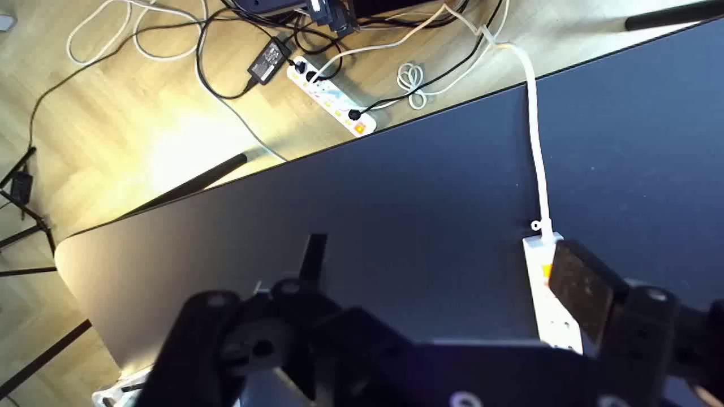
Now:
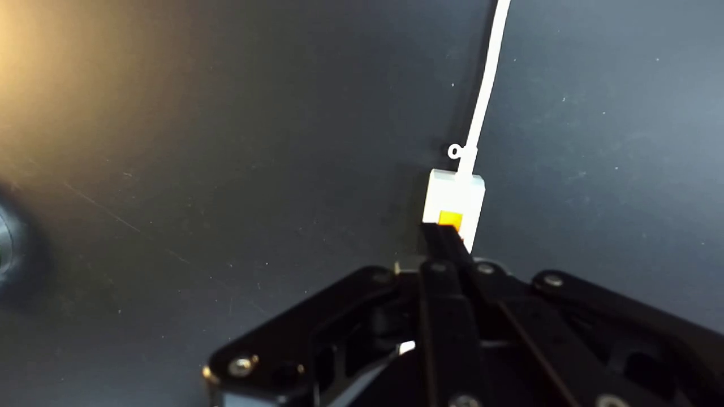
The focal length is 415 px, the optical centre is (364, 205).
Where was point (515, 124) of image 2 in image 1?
[567, 193]
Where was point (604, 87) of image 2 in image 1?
[616, 152]
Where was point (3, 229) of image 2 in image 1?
hidden
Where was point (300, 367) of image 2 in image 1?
on the gripper
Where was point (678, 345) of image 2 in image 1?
on the gripper
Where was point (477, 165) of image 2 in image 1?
[554, 226]
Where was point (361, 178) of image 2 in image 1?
[476, 260]
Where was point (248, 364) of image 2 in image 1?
on the gripper
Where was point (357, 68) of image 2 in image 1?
[451, 196]
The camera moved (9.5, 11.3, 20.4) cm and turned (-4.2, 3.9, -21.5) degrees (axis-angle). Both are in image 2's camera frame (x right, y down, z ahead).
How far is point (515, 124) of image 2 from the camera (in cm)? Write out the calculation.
In image 1: (567, 193)
Lens distortion: small
Corrected for the turn = (567, 193) rotated by (4.2, -3.9, 21.5) degrees = (530, 232)
Shift in y = 232 - 124 = 108 px
Pixels from centre = 232 - 205 = 27 px
Depth = (focal length * move down - pixels from centre * move ahead) / shift = (415 * 11.3 - 27 * 20.4) / 108 = (4689.5 - 550.8) / 108 = 4138.7 / 108 = 38.3 cm
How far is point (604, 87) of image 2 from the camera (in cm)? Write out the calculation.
In image 1: (616, 152)
Lens distortion: small
Corrected for the turn = (616, 152) rotated by (4.2, -3.9, 21.5) degrees = (587, 212)
Shift in y = 212 - 87 = 125 px
Pixels from centre = 212 - 205 = 7 px
Depth = (focal length * move down - pixels from centre * move ahead) / shift = (415 * 11.3 - 7 * 20.4) / 125 = (4689.5 - 142.8) / 125 = 4546.7 / 125 = 36.4 cm
